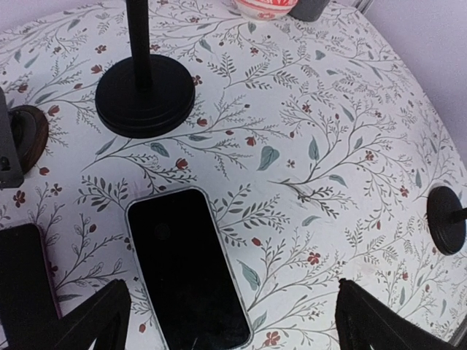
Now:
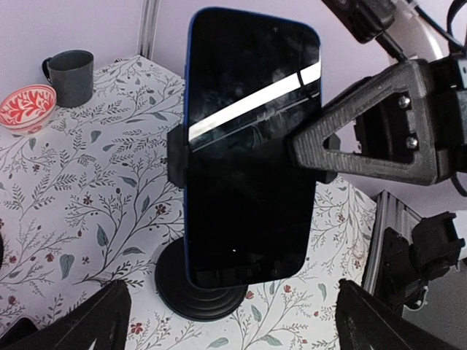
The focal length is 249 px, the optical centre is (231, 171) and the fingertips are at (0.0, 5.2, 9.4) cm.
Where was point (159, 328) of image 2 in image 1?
[333, 268]
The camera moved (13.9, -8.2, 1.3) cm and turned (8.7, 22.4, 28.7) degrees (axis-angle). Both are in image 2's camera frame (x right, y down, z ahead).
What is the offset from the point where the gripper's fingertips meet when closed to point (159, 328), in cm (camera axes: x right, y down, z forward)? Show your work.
Same point in image 1: (333, 268)
Lens distortion: too large to triangulate
Depth ≈ 23.3 cm
Right of the camera ≈ -8.0 cm
Down from the camera ≈ 17.6 cm
From the fingertips = (right, down, depth) − fingertips = (-8.0, 17.6, 23.3) − (0.0, 5.2, 9.4) = (-8.0, 12.4, 13.9) cm
Between the fingers? no
